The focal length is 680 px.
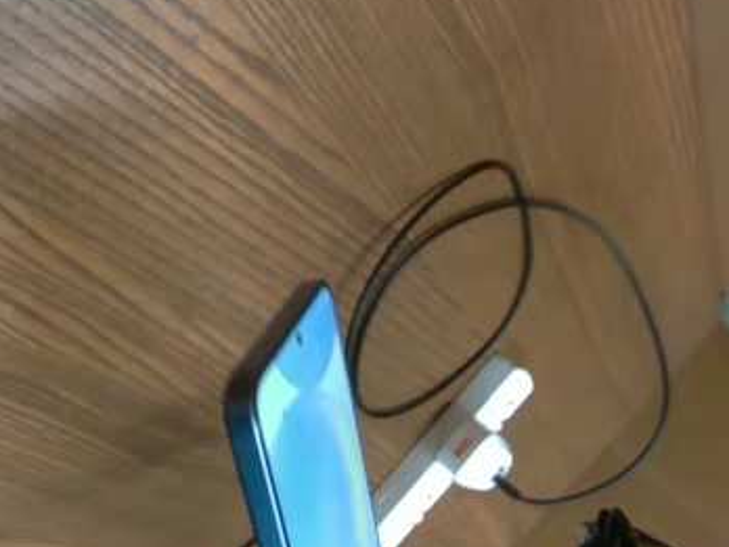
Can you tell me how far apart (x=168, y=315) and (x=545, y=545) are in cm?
71.4

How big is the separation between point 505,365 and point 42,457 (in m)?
0.381

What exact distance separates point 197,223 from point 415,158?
144 millimetres

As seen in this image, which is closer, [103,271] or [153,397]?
[103,271]

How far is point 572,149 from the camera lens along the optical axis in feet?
1.695

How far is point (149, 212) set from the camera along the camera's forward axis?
12.31 inches

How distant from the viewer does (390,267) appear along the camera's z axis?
0.450 m

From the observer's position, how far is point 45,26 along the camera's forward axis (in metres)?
0.246

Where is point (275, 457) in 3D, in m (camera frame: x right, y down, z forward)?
(-0.021, 0.042, 0.153)

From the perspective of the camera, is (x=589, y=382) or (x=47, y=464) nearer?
(x=47, y=464)

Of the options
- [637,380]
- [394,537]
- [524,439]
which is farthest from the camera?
[637,380]

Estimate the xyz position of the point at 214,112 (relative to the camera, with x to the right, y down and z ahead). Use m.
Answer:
(-0.069, -0.074, 0.311)

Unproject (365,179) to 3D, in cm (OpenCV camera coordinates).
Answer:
(-0.1, -5.3, 39.5)

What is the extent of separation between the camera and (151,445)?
0.388 m

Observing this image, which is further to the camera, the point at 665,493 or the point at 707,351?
the point at 707,351

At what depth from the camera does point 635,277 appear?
27.49 inches

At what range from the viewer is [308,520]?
170 mm

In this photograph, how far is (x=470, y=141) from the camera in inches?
17.27

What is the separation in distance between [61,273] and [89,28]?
10.8cm

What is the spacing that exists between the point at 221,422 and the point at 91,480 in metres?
0.086

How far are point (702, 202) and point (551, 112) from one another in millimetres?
305

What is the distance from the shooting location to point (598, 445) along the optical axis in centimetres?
88.8

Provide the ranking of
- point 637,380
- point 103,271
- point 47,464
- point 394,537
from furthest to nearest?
point 637,380 → point 394,537 → point 47,464 → point 103,271
